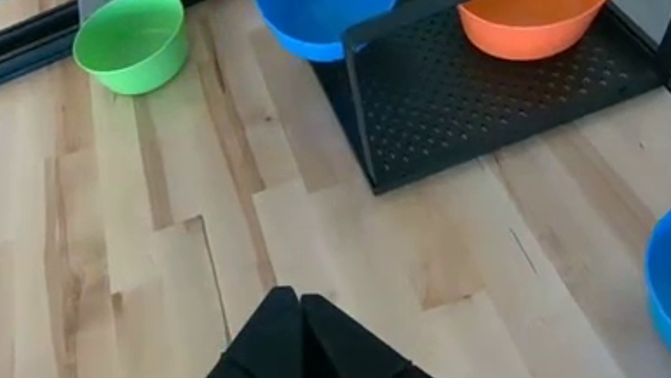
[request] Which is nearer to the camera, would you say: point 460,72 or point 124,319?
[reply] It looks like point 124,319 is nearer.
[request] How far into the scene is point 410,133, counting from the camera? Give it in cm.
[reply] It's 46.8 centimeters away.
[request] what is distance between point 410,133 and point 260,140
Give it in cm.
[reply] Roughly 12.8 centimeters.
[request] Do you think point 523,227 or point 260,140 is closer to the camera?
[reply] Point 523,227 is nearer the lens.
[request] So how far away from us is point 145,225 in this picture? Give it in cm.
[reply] Roughly 46.4 centimeters from the viewpoint.
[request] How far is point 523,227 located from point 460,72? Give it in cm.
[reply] 15.3 centimeters or so.
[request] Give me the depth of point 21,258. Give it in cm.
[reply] It's 46.4 centimeters away.
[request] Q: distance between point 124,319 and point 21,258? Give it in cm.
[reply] I'd say 13.1 centimeters.
